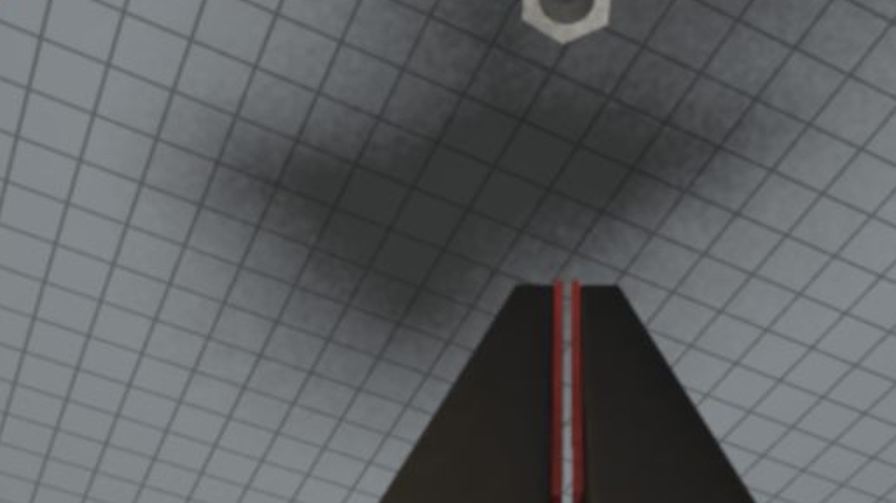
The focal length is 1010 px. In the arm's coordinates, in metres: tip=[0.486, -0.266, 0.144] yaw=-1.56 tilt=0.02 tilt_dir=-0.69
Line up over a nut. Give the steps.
Nut: pixel (575, 13)
Spot straight below the gripper: (561, 1)
Offset right in the image ≈ 0.003 m
Offset up in the image ≈ 0.000 m
Image right, in the arm's axes = (cos(yaw), sin(yaw)) = (cos(-1.56), sin(-1.56)) = (0.011, -1.000)
Image up, in the arm's axes = (-sin(yaw), cos(yaw)) = (1.000, 0.011)
Move = offset right × image right + offset up × image up = 0.003 × (0.011, -1.000) + 0.000 × (1.000, 0.011) = (0.000, -0.003) m
New position = tip + move = (0.486, -0.266) + (0.000, -0.003) = (0.486, -0.269) m
Length of the move = √(0.000² + (-0.003)²) = 0.003 m
Already lined up (within 0.02 m)? 0.003 < 0.02, so yes
